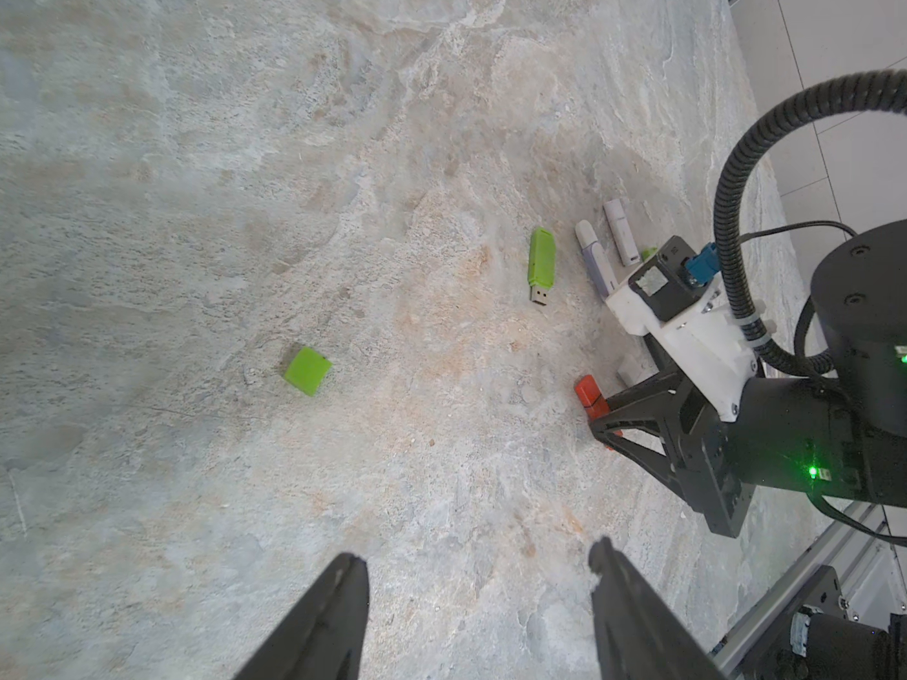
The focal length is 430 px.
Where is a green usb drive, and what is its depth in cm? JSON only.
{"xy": [541, 257], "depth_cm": 31.2}
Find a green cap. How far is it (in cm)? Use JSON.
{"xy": [308, 368], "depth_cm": 21.0}
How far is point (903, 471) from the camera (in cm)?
18.9
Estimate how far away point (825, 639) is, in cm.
38.0
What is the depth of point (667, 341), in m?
0.242
